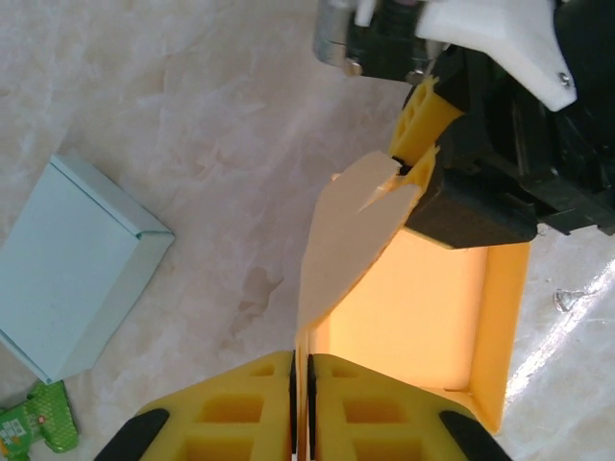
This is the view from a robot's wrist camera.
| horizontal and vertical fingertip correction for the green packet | 238 mm left, 232 mm down. |
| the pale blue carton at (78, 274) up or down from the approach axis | Down. |
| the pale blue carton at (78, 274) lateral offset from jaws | 173 mm left. |
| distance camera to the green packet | 330 mm. |
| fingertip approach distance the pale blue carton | 174 mm. |
